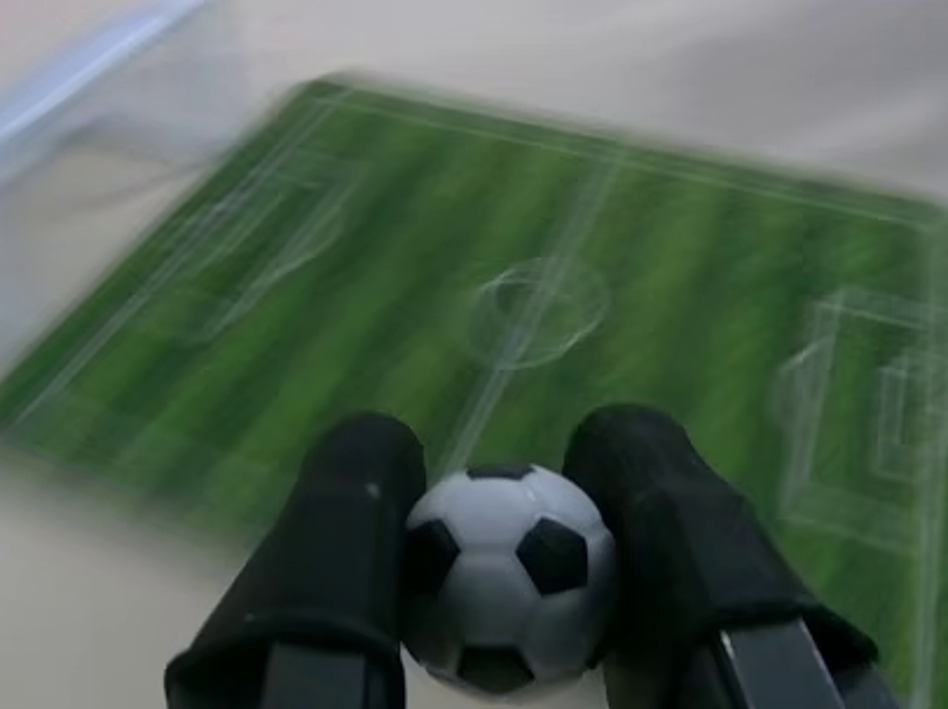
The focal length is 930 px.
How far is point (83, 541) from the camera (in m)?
0.209
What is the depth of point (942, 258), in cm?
26.2
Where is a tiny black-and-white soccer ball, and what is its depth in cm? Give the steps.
Position in the image: (504, 572)
Edges: (510, 469), (510, 693)
Span in the image = 693 − 469 = 224 px
Physical span ≈ 2.0 cm
Depth = focal length × physical span / span in the image = 930 × 2.0 / 224 = 8.3 cm
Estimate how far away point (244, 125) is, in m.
0.338
